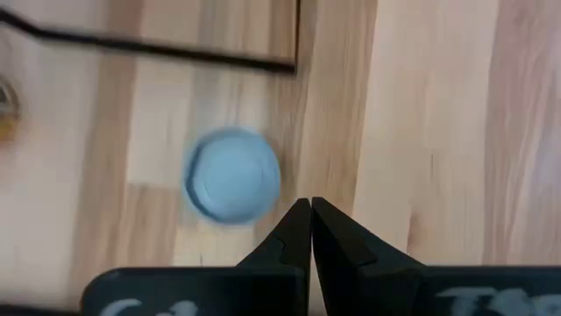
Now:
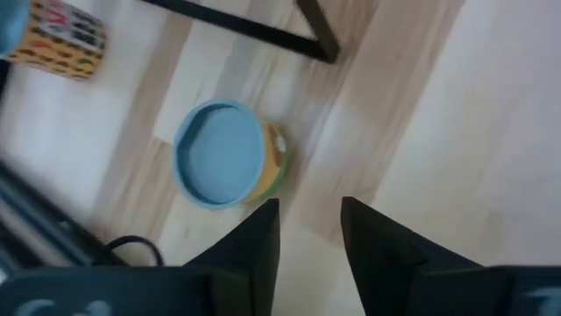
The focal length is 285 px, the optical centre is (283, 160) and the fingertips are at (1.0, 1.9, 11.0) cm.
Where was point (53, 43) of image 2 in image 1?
out of view
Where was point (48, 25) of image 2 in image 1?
out of view
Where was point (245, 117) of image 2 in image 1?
[246, 139]
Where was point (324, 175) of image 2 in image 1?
[314, 170]
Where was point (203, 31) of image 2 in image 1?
[153, 67]
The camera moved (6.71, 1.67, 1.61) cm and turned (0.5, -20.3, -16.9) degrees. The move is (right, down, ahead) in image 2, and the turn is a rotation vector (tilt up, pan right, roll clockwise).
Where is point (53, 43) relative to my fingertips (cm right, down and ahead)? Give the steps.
In image 1: out of view, so can't triangulate
Depth by eye ≈ 22.4 cm
Right of the camera ≈ -18.3 cm
Down from the camera ≈ -9.3 cm
Offset = (right, down, depth) − fingertips = (-18.3, -9.3, 22.4) − (1.0, 1.9, 11.0) = (-19.3, -11.2, 11.4) cm
Between the fingers? no
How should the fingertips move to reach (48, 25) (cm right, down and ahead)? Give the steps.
In image 1: out of view, so can't triangulate
Depth by eye ≈ 21.8 cm
Right of the camera ≈ -18.2 cm
Down from the camera ≈ -10.4 cm
Offset = (right, down, depth) − fingertips = (-18.2, -10.4, 21.8) − (1.0, 1.9, 11.0) = (-19.2, -12.3, 10.8) cm
Between the fingers? no
